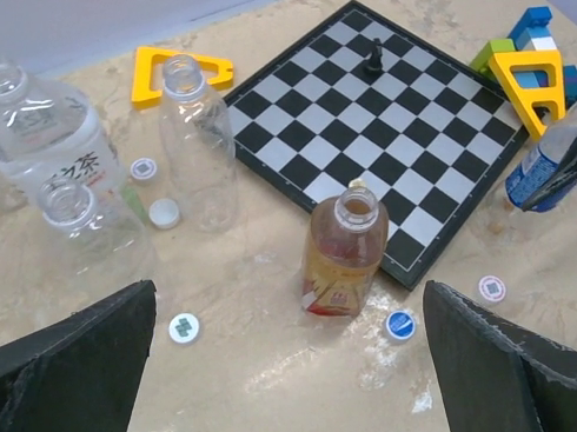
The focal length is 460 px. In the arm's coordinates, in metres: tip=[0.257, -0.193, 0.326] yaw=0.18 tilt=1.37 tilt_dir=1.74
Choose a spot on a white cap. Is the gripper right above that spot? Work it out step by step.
White cap: pixel (163, 212)
Where the gripper would land: (282, 410)
Offset right in the image ≈ -0.133 m
Offset up in the image ≈ 0.194 m
Image right, in the arm's axes = (cos(yaw), sin(yaw)) = (cos(0.18), sin(0.18)) = (0.984, 0.179)
Image up, in the arm's axes = (-sin(yaw), cos(yaw)) = (-0.179, 0.984)
Move = offset right × image right + offset up × image up = -0.133 × (0.984, 0.179) + 0.194 × (-0.179, 0.984) = (-0.166, 0.167) m
New position = tip + move = (0.257, -0.193) + (-0.166, 0.167) = (0.091, -0.026) m
Length of the move = √((-0.166)² + 0.167²) = 0.235 m
Lined up (within 0.02 m)? 0.235 ≥ 0.02, so no
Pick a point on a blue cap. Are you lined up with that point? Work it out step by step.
Blue cap: pixel (398, 324)
Where the gripper would land: (282, 410)
Offset right in the image ≈ 0.112 m
Offset up in the image ≈ 0.078 m
Image right, in the arm's axes = (cos(yaw), sin(yaw)) = (cos(0.18), sin(0.18)) = (0.984, 0.179)
Image up, in the arm's axes = (-sin(yaw), cos(yaw)) = (-0.179, 0.984)
Move = offset right × image right + offset up × image up = 0.112 × (0.984, 0.179) + 0.078 × (-0.179, 0.984) = (0.096, 0.097) m
New position = tip + move = (0.257, -0.193) + (0.096, 0.097) = (0.353, -0.096) m
Length of the move = √(0.096² + 0.097²) = 0.136 m
Lined up (within 0.02 m)? 0.136 ≥ 0.02, so no
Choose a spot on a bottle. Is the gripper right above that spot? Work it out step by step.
Bottle: pixel (346, 238)
Where the gripper would land: (282, 410)
Offset right in the image ≈ 0.042 m
Offset up in the image ≈ 0.097 m
Image right, in the arm's axes = (cos(yaw), sin(yaw)) = (cos(0.18), sin(0.18)) = (0.984, 0.179)
Image up, in the arm's axes = (-sin(yaw), cos(yaw)) = (-0.179, 0.984)
Move = offset right × image right + offset up × image up = 0.042 × (0.984, 0.179) + 0.097 × (-0.179, 0.984) = (0.024, 0.103) m
New position = tip + move = (0.257, -0.193) + (0.024, 0.103) = (0.281, -0.090) m
Length of the move = √(0.024² + 0.103²) = 0.106 m
Lined up (within 0.02 m)? 0.106 ≥ 0.02, so no
